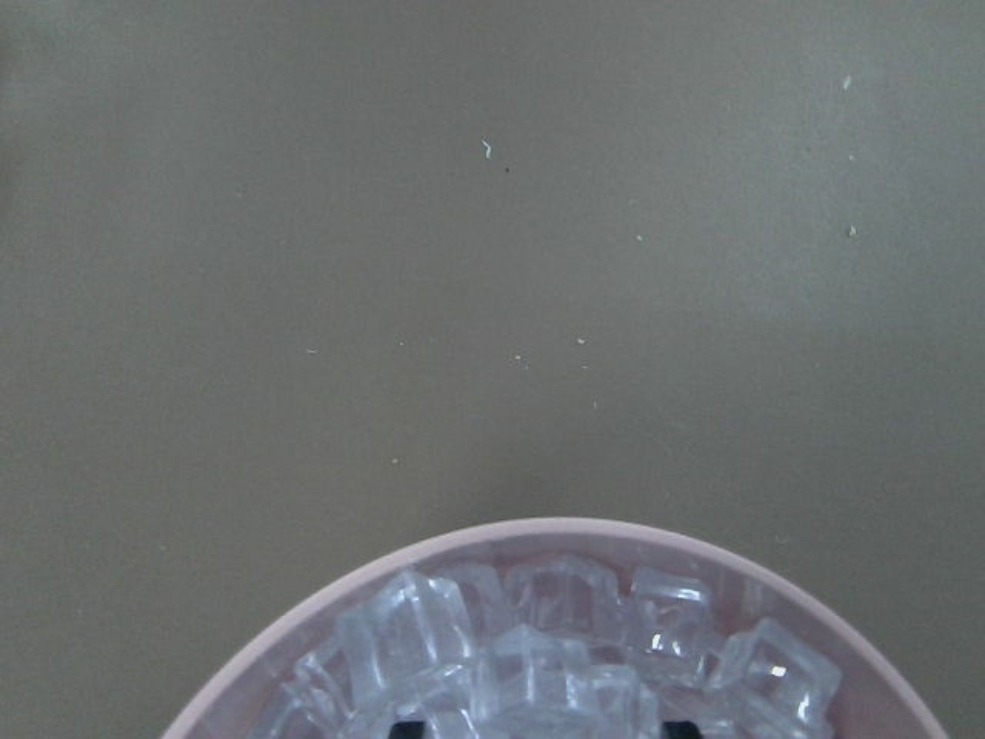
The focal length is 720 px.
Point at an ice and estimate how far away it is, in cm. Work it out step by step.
Position in the image: (411, 630)
Edge pixels: (345, 654), (464, 604)
Apparent size = √((464 − 345)² + (654 − 604)²) = 129 px
Physical size ≈ 2.9 cm
Distance = focal length × physical size ÷ apparent size = 720 × 2.9 ÷ 129 = 16.2 cm
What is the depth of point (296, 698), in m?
0.17
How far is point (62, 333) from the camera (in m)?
0.24
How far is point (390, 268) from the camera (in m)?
0.27
